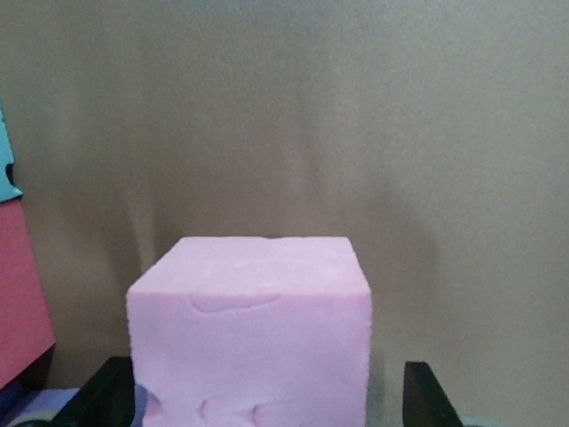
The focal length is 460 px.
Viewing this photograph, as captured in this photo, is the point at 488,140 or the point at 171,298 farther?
the point at 488,140

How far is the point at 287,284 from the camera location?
0.11m

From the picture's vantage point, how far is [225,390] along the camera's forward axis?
0.11 m

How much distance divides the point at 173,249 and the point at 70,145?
58mm

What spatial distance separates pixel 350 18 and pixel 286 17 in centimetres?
2.2

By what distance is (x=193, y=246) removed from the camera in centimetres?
15.5

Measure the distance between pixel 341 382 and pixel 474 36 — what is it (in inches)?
4.76

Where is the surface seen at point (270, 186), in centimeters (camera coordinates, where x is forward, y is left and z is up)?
(16.7, 0.5, 1.0)

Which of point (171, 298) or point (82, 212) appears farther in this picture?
point (82, 212)

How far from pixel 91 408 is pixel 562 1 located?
0.19 metres

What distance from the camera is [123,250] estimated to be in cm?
17.5

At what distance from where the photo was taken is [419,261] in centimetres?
17.0

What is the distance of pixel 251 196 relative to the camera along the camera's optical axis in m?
0.17

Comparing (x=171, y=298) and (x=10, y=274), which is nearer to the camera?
(x=171, y=298)

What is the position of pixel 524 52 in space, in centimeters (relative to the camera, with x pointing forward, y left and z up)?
(15.3, -8.2, 5.5)

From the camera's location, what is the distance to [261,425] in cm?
11.5

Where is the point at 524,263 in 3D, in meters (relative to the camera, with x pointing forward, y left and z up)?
(0.168, -0.090, -0.019)

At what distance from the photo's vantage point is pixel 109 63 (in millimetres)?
161

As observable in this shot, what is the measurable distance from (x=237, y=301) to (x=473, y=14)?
12.3 cm

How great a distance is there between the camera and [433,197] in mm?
165

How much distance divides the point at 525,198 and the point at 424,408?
3.37 inches
